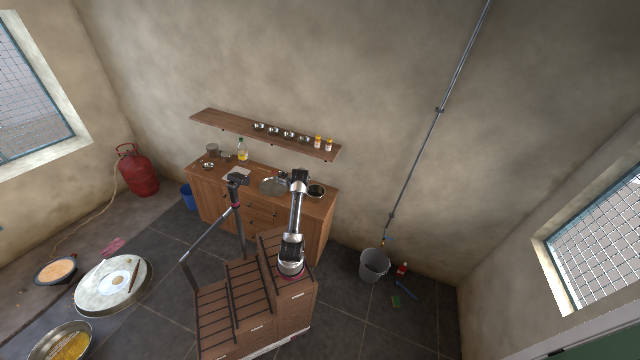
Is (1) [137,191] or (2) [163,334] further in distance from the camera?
(1) [137,191]

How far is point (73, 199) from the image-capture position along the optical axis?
245.4cm

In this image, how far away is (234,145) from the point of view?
91.88 inches

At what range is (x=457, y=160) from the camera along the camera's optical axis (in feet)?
5.387

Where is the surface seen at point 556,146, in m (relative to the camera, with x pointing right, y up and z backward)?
(1.404, 0.199, -1.387)

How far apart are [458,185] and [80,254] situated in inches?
136.16

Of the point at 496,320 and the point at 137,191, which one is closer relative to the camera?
the point at 496,320

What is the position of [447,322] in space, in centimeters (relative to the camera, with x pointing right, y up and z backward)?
(116.8, -130.6, -214.1)

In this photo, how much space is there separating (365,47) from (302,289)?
1.510 m

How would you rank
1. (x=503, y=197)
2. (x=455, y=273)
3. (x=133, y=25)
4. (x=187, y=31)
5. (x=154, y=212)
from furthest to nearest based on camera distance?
(x=154, y=212) → (x=455, y=273) → (x=133, y=25) → (x=187, y=31) → (x=503, y=197)

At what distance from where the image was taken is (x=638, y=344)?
2.687 ft

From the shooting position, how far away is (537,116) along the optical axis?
1336 millimetres

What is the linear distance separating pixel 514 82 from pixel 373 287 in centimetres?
198.2

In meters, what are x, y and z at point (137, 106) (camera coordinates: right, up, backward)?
(-1.958, 0.789, -2.507)

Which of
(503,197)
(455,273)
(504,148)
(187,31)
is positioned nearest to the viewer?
(504,148)

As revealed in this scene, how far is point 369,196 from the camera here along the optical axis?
2108 mm

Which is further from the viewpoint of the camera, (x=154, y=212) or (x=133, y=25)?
(x=154, y=212)

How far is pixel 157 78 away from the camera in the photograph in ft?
7.134

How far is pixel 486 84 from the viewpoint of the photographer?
4.367 ft

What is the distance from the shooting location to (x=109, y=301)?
1919mm

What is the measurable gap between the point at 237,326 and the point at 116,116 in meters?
2.658

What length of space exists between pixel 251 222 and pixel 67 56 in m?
2.198

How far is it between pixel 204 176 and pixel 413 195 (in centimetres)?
183.4
